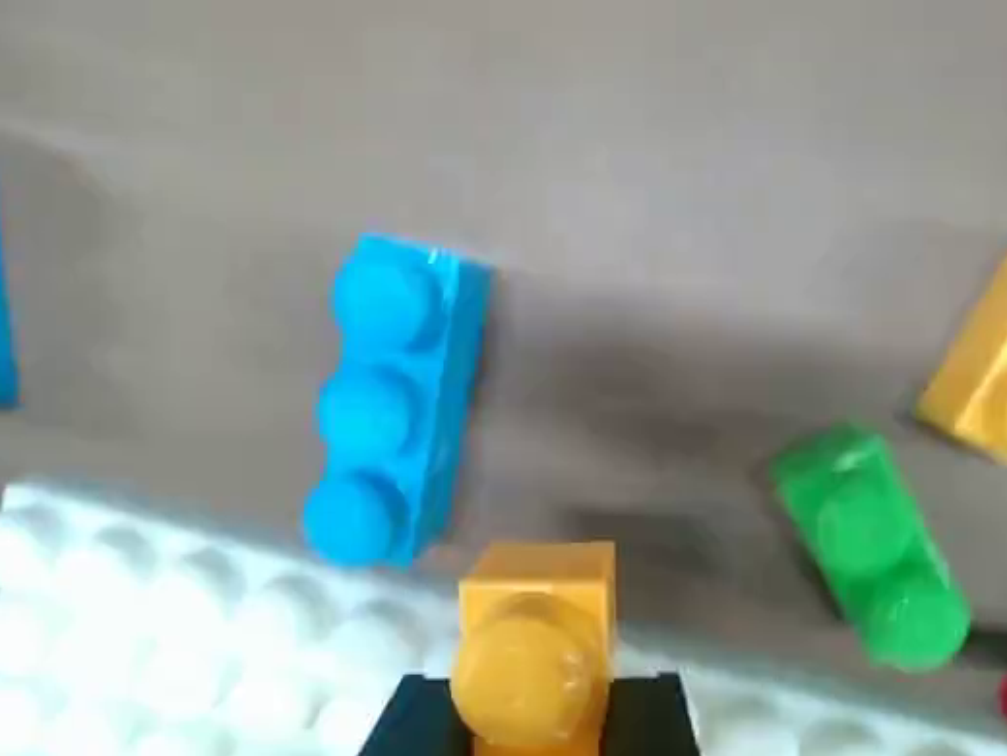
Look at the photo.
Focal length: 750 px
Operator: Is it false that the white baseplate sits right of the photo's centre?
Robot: yes
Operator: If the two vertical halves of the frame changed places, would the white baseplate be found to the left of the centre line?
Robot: no
